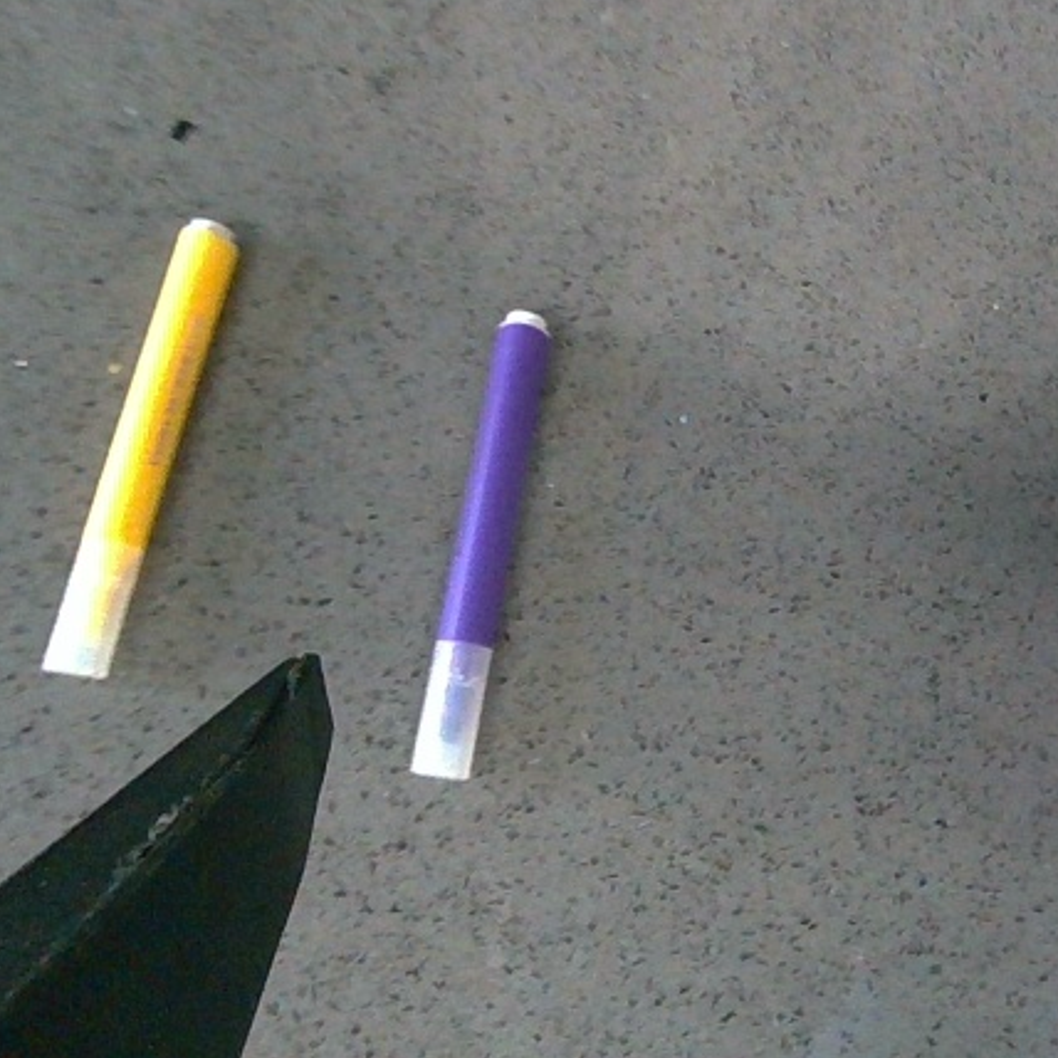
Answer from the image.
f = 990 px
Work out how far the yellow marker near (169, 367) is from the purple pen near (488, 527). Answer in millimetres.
roughly 100 millimetres

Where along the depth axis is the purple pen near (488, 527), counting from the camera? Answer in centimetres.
roughly 27.4 centimetres

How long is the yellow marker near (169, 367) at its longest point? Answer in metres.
roughly 0.131 metres

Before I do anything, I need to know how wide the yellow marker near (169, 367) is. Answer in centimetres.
roughly 1.6 centimetres

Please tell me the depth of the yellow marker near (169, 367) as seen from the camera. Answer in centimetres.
roughly 27.4 centimetres

